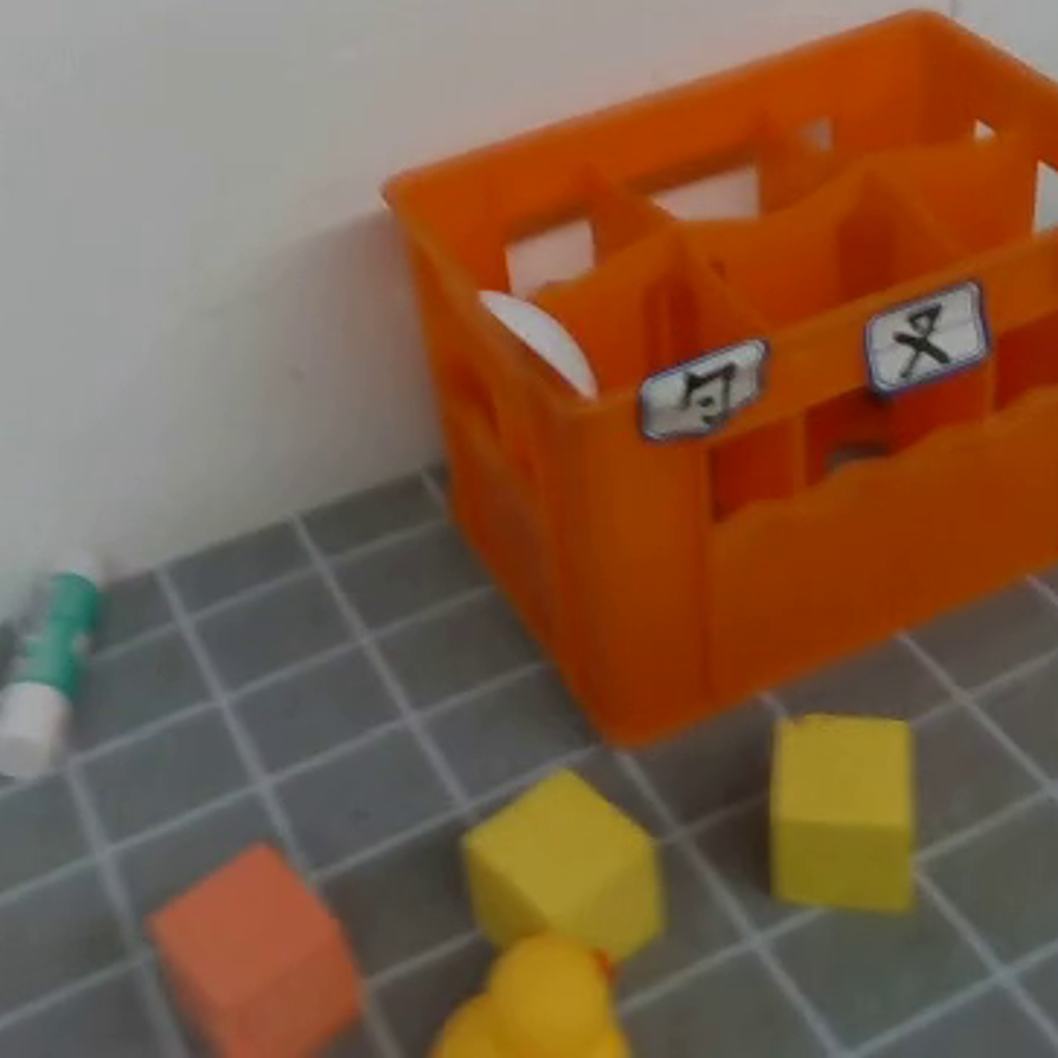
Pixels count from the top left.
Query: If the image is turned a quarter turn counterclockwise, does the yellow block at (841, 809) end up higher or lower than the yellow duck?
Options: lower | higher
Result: higher
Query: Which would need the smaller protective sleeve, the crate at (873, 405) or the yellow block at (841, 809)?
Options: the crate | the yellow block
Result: the yellow block
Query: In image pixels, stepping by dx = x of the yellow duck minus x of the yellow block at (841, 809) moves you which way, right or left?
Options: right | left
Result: left
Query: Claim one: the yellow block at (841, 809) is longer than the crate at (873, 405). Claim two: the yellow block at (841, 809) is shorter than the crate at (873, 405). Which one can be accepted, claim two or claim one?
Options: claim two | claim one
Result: claim two
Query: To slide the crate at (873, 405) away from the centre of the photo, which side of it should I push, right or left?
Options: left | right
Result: left
